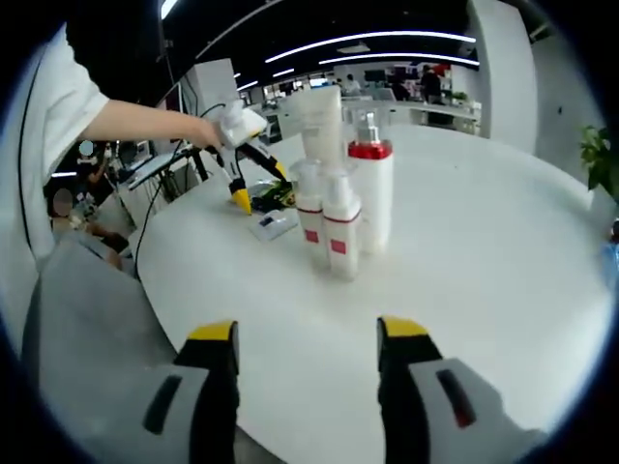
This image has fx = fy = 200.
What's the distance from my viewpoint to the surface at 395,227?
approximately 0.262 m

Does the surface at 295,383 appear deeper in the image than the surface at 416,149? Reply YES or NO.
NO

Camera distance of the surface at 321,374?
approximately 0.136 m

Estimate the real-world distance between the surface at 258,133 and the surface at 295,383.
approximately 0.368 m

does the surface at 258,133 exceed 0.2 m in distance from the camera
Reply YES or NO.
YES

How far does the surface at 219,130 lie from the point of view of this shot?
approximately 0.304 m

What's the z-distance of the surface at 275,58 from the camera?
approximately 3.869 m

